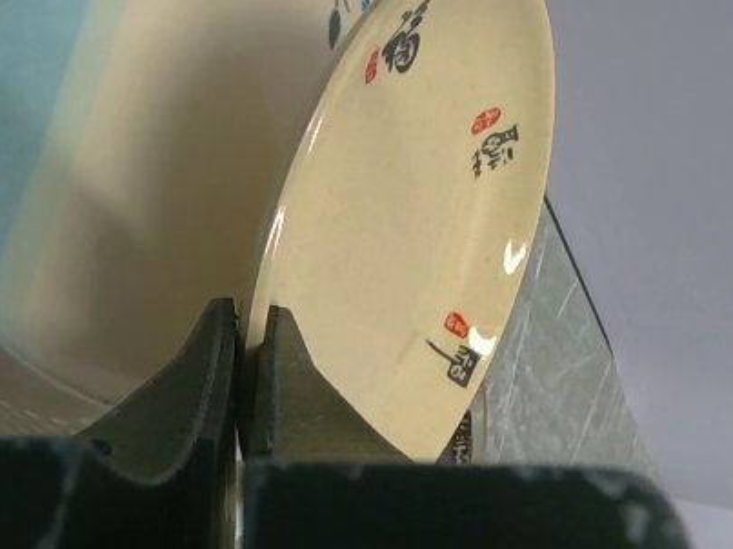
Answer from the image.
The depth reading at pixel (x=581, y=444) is 74.7 cm.
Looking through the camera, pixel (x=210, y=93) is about 17.9 cm away.
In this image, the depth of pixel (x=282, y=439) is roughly 8.0 cm.
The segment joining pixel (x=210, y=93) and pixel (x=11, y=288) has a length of 7.3 cm.
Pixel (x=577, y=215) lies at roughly 65.8 cm from the camera.
